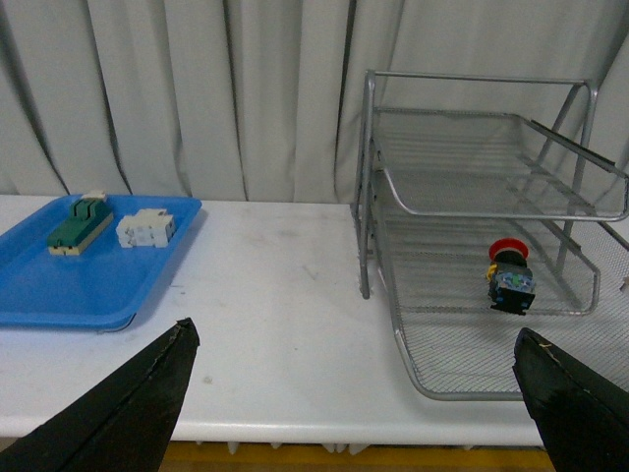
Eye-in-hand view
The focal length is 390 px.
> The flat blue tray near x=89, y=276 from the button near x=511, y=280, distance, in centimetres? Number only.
52.5
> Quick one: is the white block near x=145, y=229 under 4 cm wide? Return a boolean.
false
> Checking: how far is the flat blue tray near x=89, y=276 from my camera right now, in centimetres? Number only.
54.0
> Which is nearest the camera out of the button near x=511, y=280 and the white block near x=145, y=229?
button
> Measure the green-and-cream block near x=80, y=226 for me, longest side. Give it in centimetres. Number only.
11.8
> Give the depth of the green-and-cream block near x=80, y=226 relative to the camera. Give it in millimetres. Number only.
600
